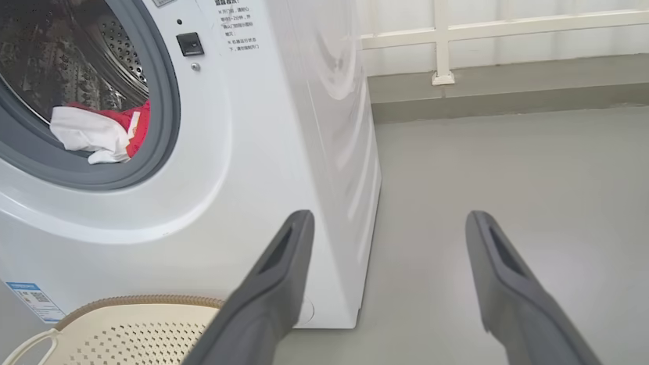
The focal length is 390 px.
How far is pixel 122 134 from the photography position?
1.846ft

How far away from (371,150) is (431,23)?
2.116ft

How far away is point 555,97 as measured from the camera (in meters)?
1.065

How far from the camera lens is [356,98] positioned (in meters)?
0.680

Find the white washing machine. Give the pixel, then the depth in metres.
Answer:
(284, 114), 0.394 metres

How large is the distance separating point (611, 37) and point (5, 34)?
153.8 cm

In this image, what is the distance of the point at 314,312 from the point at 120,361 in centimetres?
31.7

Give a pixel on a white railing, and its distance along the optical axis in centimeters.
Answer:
(580, 19), 105.2 centimeters

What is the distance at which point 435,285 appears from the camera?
25.53 inches

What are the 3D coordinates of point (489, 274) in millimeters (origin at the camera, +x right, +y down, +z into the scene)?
(37, 21, 82)

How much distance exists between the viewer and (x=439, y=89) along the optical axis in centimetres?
121.9

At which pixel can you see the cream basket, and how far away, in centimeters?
(87, 364), 59.6 centimeters

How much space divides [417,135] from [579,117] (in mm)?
471

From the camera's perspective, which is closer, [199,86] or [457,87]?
[199,86]

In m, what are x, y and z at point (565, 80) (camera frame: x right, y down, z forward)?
(0.730, -0.312, 1.084)

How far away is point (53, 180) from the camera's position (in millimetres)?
547

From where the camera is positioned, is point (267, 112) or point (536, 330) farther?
point (267, 112)

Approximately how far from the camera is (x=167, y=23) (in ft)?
1.281

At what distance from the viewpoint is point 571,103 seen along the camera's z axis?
1063mm
